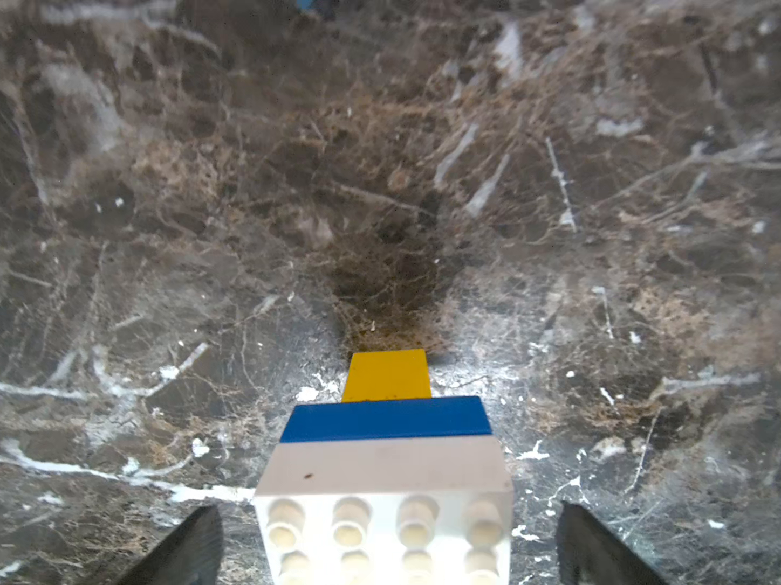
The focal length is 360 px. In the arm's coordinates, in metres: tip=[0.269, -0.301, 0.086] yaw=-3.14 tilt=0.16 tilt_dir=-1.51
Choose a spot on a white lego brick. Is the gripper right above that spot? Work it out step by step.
White lego brick: at (343, 490)
Spot straight below the gripper: (388, 528)
Offset right in the picture ≈ -0.011 m
Offset up in the picture ≈ 0.013 m
Picture right, in the arm's axes = (cos(yaw), sin(yaw)) = (cos(-3.14), sin(-3.14)) = (-1.000, -0.002)
Picture up, in the arm's axes = (-sin(yaw), cos(yaw)) = (0.002, -1.000)
Move = offset right × picture right + offset up × picture up = -0.011 × (-1.000, -0.002) + 0.013 × (0.002, -1.000) = (0.011, -0.013) m
Target = tip + move = (0.269, -0.301) + (0.011, -0.013) = (0.280, -0.314) m
Distance to move = √(0.011² + (-0.013)²) = 0.017 m
Lined up (within 0.02 m)? 0.017 < 0.02, so yes
